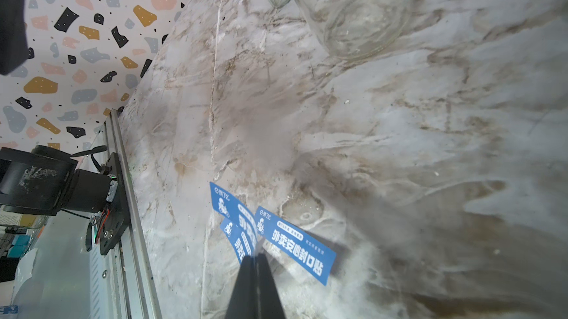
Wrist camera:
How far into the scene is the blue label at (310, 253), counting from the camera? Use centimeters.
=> 14.9 cm.
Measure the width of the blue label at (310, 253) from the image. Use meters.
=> 0.021 m.
